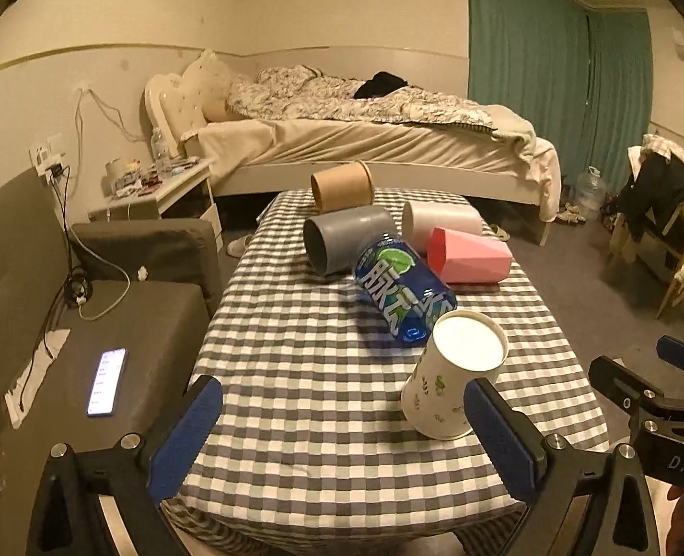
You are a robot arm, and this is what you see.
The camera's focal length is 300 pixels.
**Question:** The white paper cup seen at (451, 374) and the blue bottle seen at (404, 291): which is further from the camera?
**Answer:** the blue bottle

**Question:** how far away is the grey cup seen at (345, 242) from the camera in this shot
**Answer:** approximately 12.8 in

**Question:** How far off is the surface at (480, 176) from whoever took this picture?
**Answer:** approximately 49.4 in

